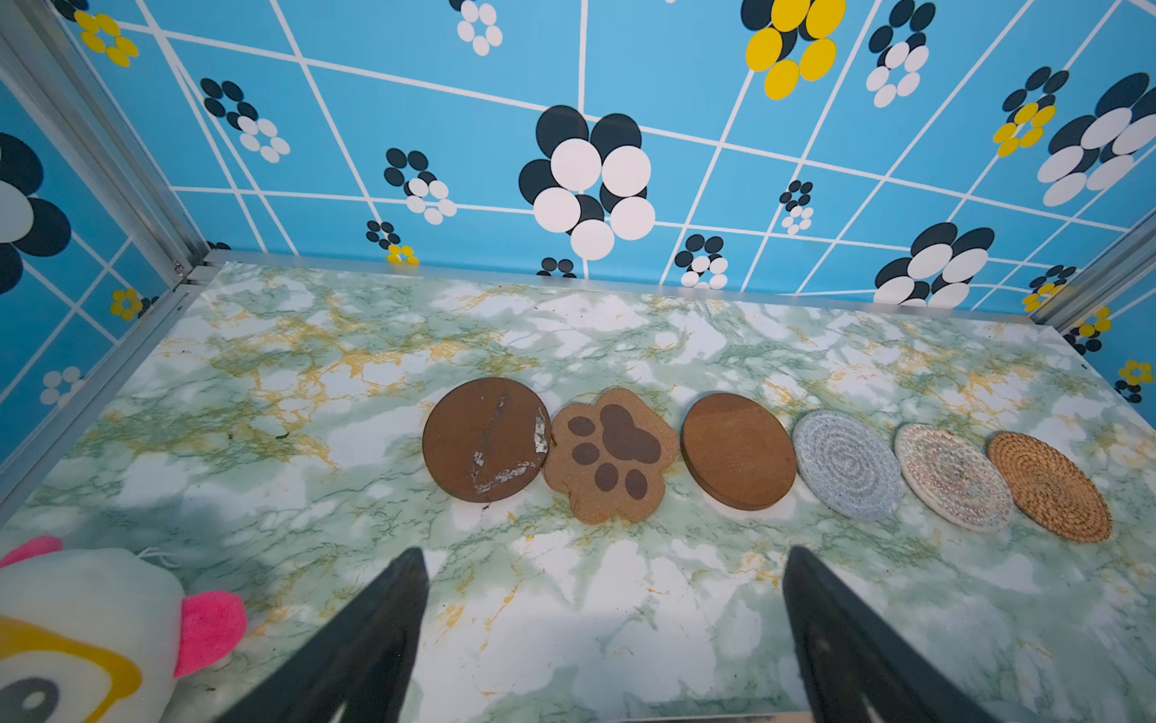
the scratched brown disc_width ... 11.3 cm.
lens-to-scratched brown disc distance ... 36.3 cm.
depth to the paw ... 37.3 cm.
